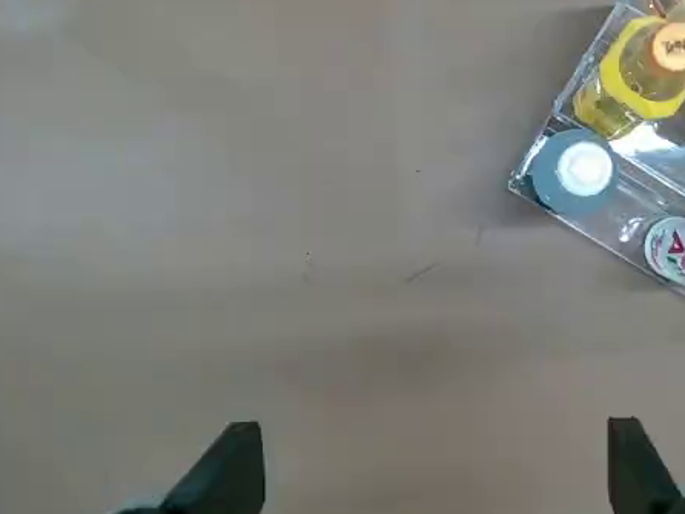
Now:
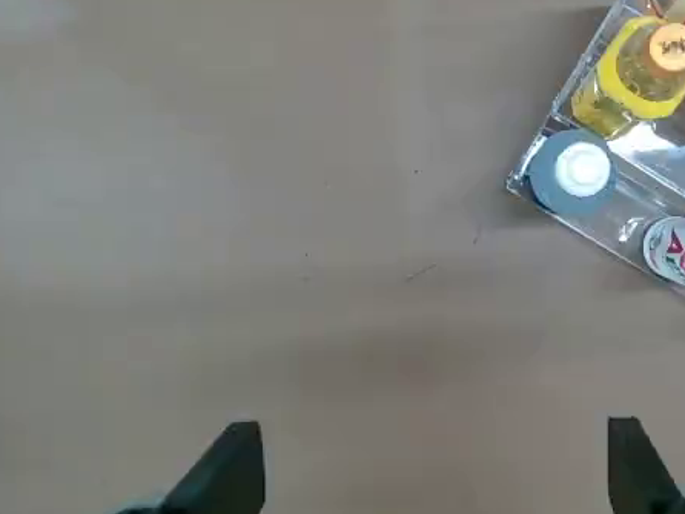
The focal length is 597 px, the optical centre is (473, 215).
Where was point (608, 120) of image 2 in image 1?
[610, 120]
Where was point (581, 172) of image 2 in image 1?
[583, 172]
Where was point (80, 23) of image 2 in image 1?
[82, 22]
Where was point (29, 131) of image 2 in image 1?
[31, 129]
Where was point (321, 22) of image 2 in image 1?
[323, 21]
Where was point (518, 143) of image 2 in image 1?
[520, 143]
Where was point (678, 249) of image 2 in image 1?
[679, 249]
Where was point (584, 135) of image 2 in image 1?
[586, 135]
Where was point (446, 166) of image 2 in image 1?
[447, 166]
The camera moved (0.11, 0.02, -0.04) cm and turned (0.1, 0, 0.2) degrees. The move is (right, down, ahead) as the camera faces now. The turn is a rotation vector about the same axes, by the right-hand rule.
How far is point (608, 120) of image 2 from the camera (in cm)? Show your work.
In image 1: (610, 120)
Lens distortion: small
Corrected for the turn = (610, 120) rotated by (-0.1, 0, -0.2) degrees = (610, 121)
Parallax in x = 610 - 608 = 2 px, too small to triangulate
Depth by eye ~ 48.5 cm
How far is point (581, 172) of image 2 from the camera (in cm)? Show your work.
In image 1: (583, 172)
Lens distortion: small
Corrected for the turn = (583, 172) rotated by (-0.1, 0, -0.2) degrees = (583, 173)
Parallax in x = 583 - 581 = 2 px, too small to triangulate
Depth by eye ~ 43.2 cm
